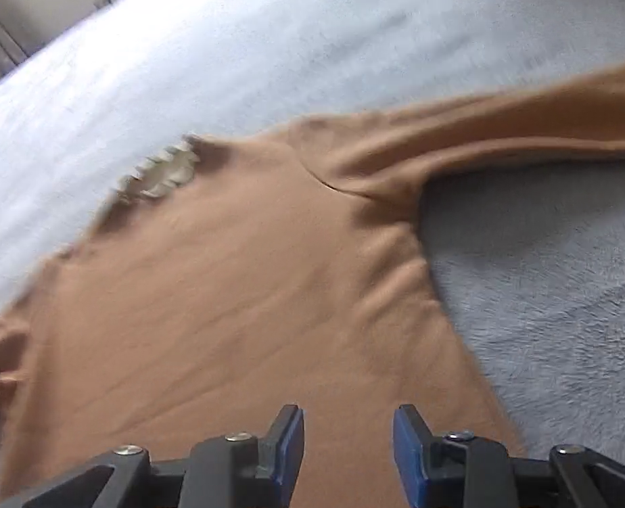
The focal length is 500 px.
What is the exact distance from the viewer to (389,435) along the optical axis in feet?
0.714

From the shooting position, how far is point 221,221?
0.369 meters

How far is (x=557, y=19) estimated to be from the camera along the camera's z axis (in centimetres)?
38.4

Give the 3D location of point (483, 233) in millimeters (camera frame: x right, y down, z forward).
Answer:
(97, -13, 273)

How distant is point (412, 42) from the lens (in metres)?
0.443

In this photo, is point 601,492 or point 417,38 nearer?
point 601,492

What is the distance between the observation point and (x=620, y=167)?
261 millimetres

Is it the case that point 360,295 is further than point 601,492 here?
Yes

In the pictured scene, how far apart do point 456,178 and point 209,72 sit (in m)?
0.396

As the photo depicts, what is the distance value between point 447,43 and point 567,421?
35.3 centimetres

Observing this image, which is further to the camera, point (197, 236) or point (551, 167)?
point (197, 236)

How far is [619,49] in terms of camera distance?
330 mm

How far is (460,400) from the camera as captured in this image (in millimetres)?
211

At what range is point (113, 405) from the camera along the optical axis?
0.299m

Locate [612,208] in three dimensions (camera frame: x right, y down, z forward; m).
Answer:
(0.169, -0.029, 0.248)

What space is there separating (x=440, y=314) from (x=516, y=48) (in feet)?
0.886

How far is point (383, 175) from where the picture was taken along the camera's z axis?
0.304 meters

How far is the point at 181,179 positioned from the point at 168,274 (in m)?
0.108

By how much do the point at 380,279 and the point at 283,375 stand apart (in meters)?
0.074

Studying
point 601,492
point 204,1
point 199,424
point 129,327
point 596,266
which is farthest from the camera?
point 204,1

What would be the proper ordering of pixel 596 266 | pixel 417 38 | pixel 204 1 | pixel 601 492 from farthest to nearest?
pixel 204 1
pixel 417 38
pixel 596 266
pixel 601 492

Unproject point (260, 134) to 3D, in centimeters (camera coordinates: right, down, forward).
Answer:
(-4.7, -10.7, 43.8)

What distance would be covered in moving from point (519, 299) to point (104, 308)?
0.970 feet
